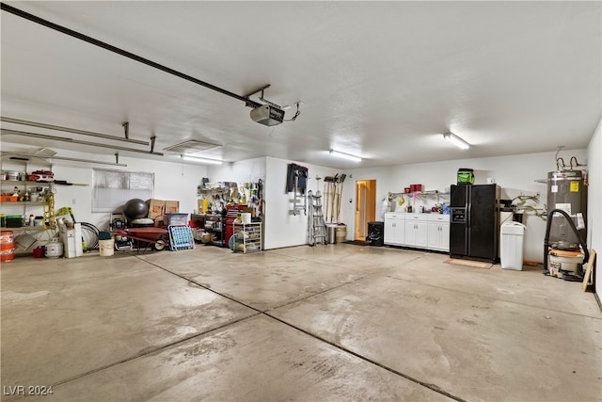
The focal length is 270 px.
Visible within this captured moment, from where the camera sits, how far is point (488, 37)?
2174mm

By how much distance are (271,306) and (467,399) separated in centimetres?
223

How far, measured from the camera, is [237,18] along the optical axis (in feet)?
6.63

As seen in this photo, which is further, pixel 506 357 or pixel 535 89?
pixel 535 89

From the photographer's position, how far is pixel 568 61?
250cm

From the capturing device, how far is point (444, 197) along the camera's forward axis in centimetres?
796

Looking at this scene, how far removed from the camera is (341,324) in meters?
3.01

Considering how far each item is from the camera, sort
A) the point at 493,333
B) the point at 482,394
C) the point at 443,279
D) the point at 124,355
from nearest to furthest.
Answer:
the point at 482,394
the point at 124,355
the point at 493,333
the point at 443,279

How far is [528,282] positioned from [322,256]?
4.11m

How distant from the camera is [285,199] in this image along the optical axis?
830 cm

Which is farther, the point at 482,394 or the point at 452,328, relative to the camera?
the point at 452,328

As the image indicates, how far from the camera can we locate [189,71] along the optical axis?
2842 mm

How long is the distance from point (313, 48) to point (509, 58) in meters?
1.80

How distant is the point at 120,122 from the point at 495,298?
6607mm

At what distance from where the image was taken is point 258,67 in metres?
2.73

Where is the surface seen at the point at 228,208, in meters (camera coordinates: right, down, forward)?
(-2.24, 0.23, 8.34)

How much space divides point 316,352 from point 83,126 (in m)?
5.52

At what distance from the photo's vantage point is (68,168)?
7.34 meters

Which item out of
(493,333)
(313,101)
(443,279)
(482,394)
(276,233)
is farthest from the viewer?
(276,233)

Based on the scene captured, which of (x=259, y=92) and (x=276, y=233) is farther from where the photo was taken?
(x=276, y=233)

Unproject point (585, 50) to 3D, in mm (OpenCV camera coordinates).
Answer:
(2427, -1284, 2314)

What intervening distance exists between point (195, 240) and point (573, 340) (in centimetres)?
924

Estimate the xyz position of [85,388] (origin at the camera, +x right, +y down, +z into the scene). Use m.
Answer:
(-1.54, 1.34, 1.94)
